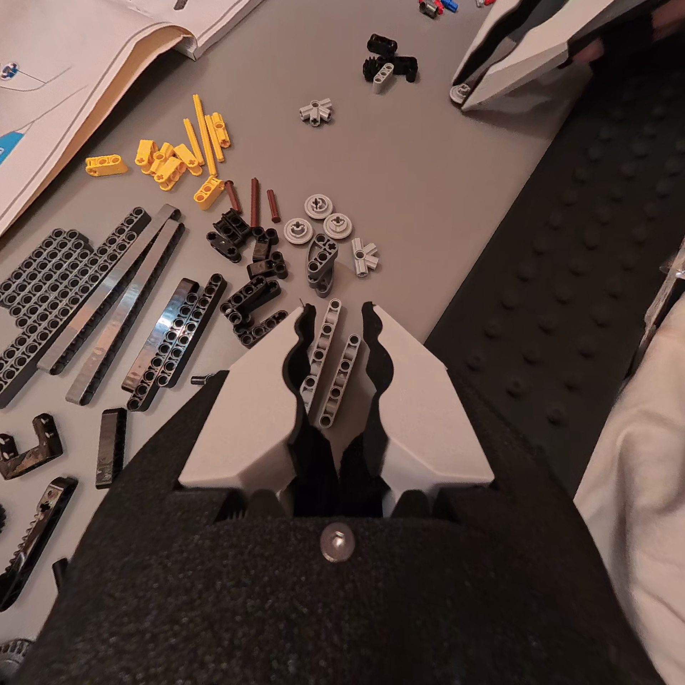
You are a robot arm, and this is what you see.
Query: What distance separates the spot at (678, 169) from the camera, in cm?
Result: 19.2 cm
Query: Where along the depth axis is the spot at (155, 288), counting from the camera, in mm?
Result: 176 mm
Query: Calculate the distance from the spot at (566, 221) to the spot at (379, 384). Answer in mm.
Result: 171 mm
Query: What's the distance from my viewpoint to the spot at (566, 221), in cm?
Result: 17.8 cm
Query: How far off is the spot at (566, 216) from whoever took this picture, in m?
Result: 0.179 m
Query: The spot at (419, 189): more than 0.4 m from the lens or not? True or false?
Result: False
